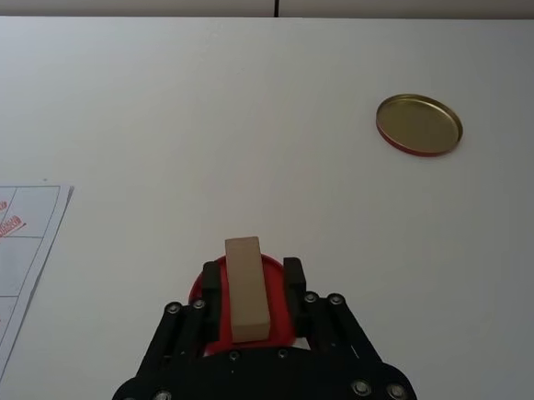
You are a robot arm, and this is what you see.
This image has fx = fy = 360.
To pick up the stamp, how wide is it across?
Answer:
1.6 cm
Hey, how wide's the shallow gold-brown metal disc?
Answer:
6.3 cm
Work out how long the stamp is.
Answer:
4.6 cm
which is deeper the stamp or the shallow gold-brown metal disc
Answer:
the shallow gold-brown metal disc
